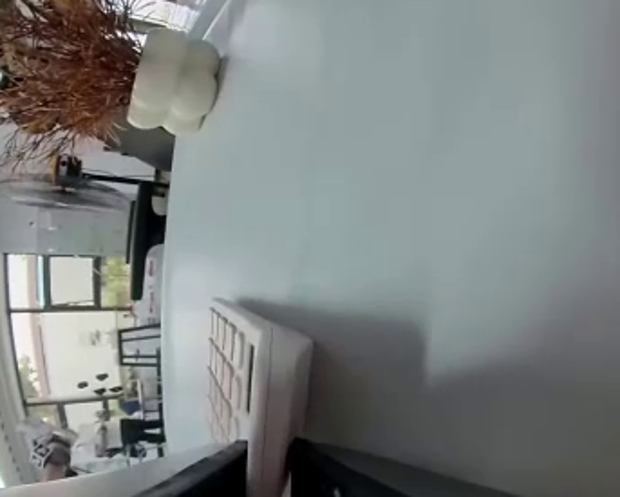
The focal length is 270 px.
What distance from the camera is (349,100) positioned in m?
0.112

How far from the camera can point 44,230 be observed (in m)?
2.637

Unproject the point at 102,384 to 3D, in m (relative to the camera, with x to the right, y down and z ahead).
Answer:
(-3.272, 2.018, 3.190)

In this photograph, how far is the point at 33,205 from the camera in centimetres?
258.6

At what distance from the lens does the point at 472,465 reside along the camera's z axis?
0.176ft

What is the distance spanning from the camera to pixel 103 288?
347.3 centimetres

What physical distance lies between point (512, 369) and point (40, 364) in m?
5.088

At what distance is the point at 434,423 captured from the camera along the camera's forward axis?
6.5 centimetres

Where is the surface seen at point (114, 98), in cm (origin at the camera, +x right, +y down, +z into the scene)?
(-17.5, -15.2, 21.4)

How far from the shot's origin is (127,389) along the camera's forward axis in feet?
11.171

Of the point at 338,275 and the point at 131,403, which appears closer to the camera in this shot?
the point at 338,275

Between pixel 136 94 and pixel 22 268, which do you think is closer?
pixel 136 94

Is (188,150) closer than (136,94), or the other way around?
(136,94)

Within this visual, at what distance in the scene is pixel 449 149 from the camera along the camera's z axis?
78mm

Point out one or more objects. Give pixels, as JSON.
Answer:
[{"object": "calculator", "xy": [264, 364]}]

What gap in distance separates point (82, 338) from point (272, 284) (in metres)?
4.714

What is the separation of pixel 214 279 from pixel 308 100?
143 millimetres

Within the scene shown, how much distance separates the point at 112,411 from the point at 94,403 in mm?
332
